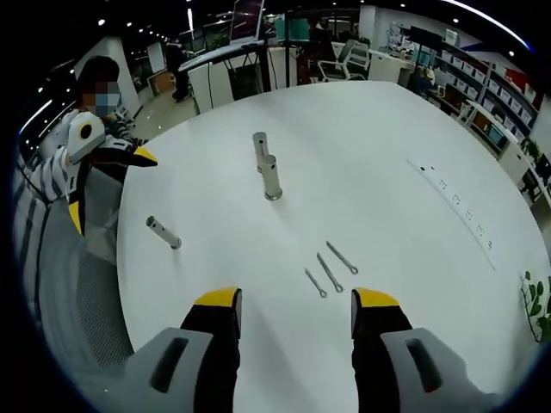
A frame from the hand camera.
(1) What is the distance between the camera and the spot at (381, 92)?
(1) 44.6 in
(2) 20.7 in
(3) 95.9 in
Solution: 2
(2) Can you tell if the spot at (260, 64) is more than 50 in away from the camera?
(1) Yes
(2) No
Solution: 2
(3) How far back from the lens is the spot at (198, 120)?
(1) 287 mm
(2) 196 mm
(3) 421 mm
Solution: 3
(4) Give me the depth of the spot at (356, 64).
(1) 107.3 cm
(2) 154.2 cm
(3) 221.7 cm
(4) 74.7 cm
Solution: 3
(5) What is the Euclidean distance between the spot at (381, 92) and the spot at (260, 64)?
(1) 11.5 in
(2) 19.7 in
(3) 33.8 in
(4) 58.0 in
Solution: 2
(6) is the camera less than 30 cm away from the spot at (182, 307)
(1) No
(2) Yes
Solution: 2
